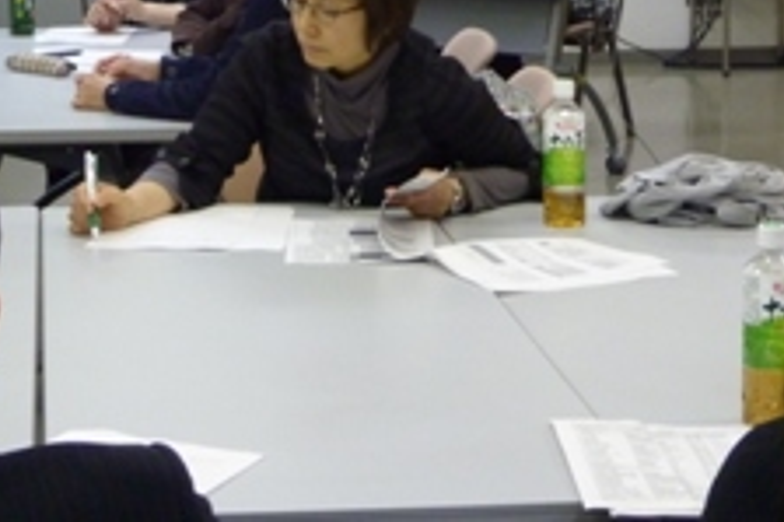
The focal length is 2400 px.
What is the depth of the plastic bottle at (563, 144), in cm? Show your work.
Edge pixels: (563, 78), (563, 228)
Actual size ≈ 22.0 cm
Apparent size = 228 - 78 = 150 px
Distance from the camera = focal length · actual size / apparent size = 2400 · 22.0 / 150 = 352.0 cm
